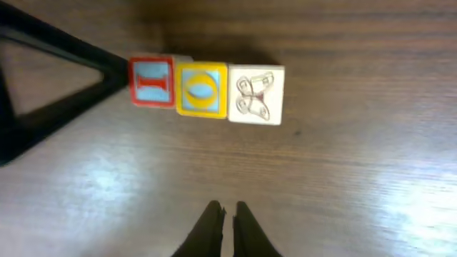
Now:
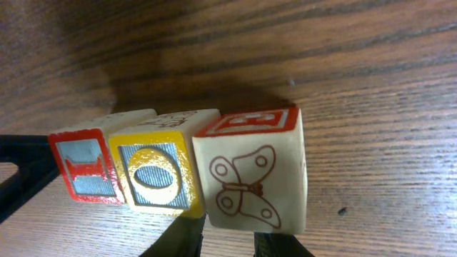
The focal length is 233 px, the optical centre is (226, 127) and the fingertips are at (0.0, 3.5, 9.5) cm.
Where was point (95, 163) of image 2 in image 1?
[160, 79]
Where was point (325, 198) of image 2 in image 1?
[289, 124]
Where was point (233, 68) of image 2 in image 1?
[249, 38]
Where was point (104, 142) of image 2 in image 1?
[172, 65]
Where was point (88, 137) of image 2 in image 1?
[161, 60]
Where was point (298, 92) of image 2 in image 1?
[284, 58]
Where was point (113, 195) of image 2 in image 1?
[167, 103]
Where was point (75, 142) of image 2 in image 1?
[149, 63]
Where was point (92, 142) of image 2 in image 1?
[163, 64]
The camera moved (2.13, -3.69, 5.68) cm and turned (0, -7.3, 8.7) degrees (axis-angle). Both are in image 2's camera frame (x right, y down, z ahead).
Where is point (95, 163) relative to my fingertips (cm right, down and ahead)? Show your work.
Same point in image 1: (160, 79)
Lens distortion: small
Without the rotation = (160, 79) rotated by (0, 7.3, -8.7) degrees = (185, 88)
Disparity in x = 185 - 95 = 90 px
Pixels from centre = 185 - 226 = -41 px
Depth = (focal length × move right - pixels from centre × move ahead) / disparity = (233 × 2.13 - (-41) × 5.68) / 90 = (496.29 - (-232.88)) / 90 = 729.17 / 90 = 8.1 cm
Right of the camera = (x - centre x) × depth / focal length = (95 - 226) × 8.1 / 233 = -4.6 cm
Down from the camera = (y - centre y) × depth / focal length = (163 - 127) × 8.1 / 233 = 1.3 cm
Offset = (right, down, depth) - fingertips = (-4.6, 1.3, 8.1) - (0.0, 3.5, 9.5) = (-4.6, -2.2, -1.4) cm
Would closing now pinch that exact spot? no
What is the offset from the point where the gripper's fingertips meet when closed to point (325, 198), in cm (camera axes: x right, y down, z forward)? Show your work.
Same point in image 1: (289, 124)
Lens distortion: small
Without the rotation = (289, 124) rotated by (0, 7.3, -8.7) degrees = (321, 112)
Disparity in y = 112 - 198 = -86 px
Pixels from centre = 112 - 127 = -15 px
Depth = (focal length × move down - pixels from centre × move ahead) / disparity = (233 × (-3.69) - (-15) × 5.68) / (-86) = (-859.77 - (-85.2)) / (-86) = -774.57 / (-86) = 9.0 cm
Right of the camera = (x - centre x) × depth / focal length = (325 - 226) × 9.0 / 233 = 3.8 cm
Down from the camera = (y - centre y) × depth / focal length = (198 - 127) × 9.0 / 233 = 2.7 cm
Offset = (right, down, depth) - fingertips = (3.8, 2.7, 9.0) - (0.0, 3.5, 9.5) = (3.8, -0.8, -0.5) cm
Would closing now pinch that exact spot? maybe
